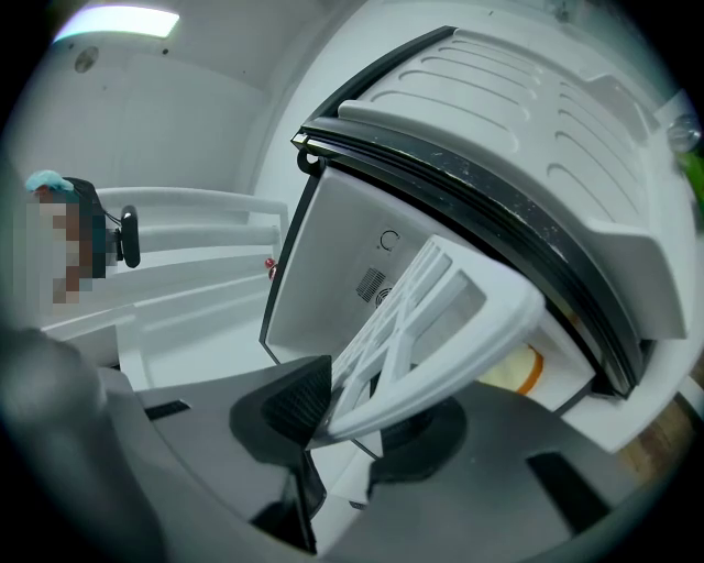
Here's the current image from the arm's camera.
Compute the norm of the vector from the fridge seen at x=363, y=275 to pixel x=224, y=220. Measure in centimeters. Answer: ~143.4 cm
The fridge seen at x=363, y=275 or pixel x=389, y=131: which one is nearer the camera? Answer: Pixel x=389, y=131
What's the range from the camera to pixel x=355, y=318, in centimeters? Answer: ~45.4 cm
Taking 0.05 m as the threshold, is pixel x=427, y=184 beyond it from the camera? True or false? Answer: True
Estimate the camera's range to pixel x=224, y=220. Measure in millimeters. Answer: ~1172 mm
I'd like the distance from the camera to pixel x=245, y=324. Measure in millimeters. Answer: ~799 mm
